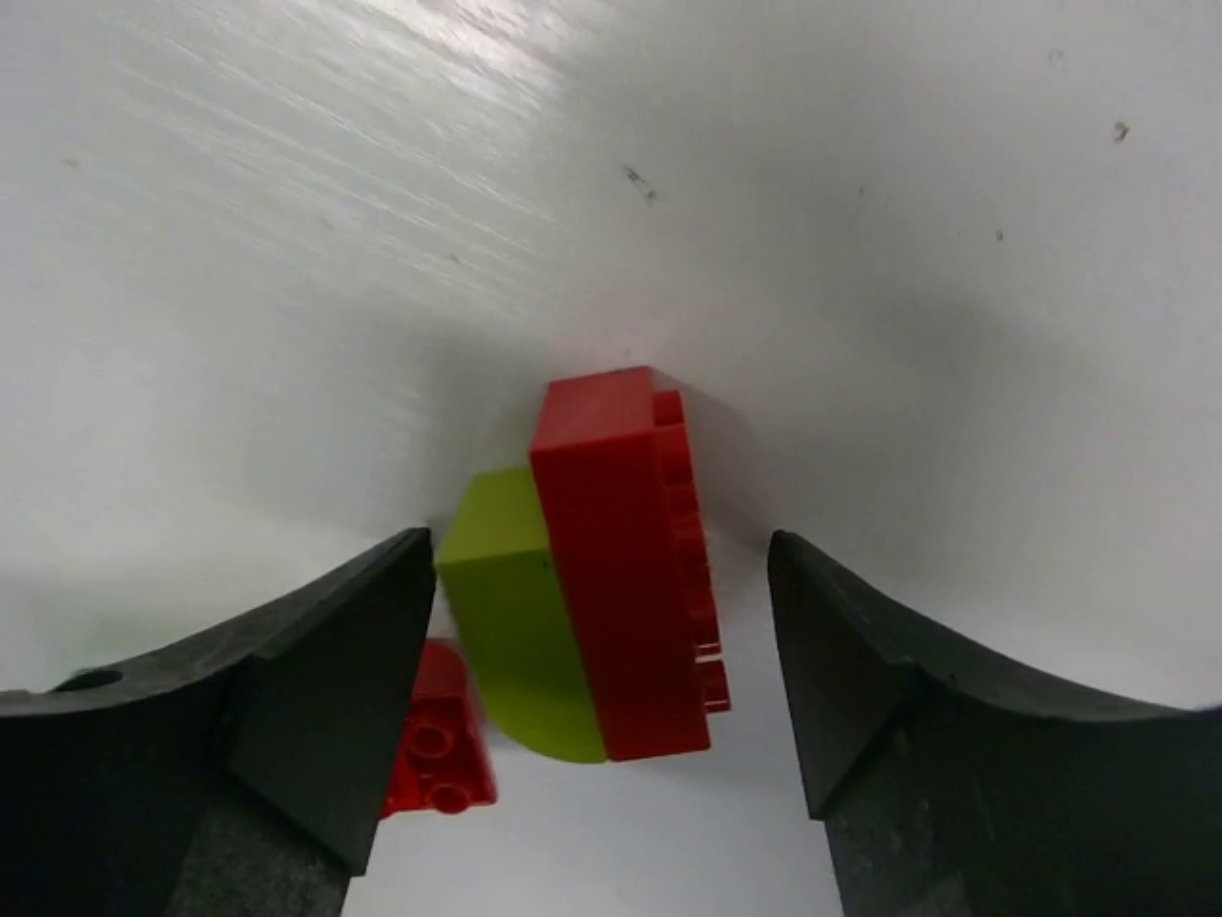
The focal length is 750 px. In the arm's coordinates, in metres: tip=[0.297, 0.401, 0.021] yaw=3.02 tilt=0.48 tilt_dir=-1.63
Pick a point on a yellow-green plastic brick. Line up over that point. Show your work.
Yellow-green plastic brick: at (512, 640)
Where the gripper would land: (598, 549)
Gap right in the picture ≈ -0.012 m
Gap up in the picture ≈ 0.000 m
Picture right, in the arm's axes = (cos(yaw), sin(yaw)) = (cos(3.02), sin(3.02)) = (-0.993, 0.121)
Picture up, in the arm's axes = (-sin(yaw), cos(yaw)) = (-0.121, -0.993)
Move = gap right × picture right + gap up × picture up = -0.012 × (-0.993, 0.121) + 0.000 × (-0.121, -0.993) = (0.012, -0.001) m
Target = tip + move = (0.297, 0.401) + (0.012, -0.001) = (0.309, 0.400) m
Length of the move = √(0.012² + (-0.001)²) = 0.012 m
Lined up already (within 0.02 m)? 0.012 < 0.02, so yes
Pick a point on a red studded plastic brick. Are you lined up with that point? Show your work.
Red studded plastic brick: at (621, 554)
Where the gripper would land: (598, 549)
Gap right in the picture ≈ 0.006 m
Gap up in the picture ≈ 0.016 m
Picture right, in the arm's axes = (cos(yaw), sin(yaw)) = (cos(3.02), sin(3.02)) = (-0.993, 0.121)
Picture up, in the arm's axes = (-sin(yaw), cos(yaw)) = (-0.121, -0.993)
Move = gap right × picture right + gap up × picture up = 0.006 × (-0.993, 0.121) + 0.016 × (-0.121, -0.993) = (-0.008, -0.015) m
Target = tip + move = (0.297, 0.401) + (-0.008, -0.015) = (0.289, 0.386) m
Length of the move = √((-0.008)² + (-0.015)²) = 0.017 m
Lined up (within 0.02 m)? 0.017 < 0.02, so yes
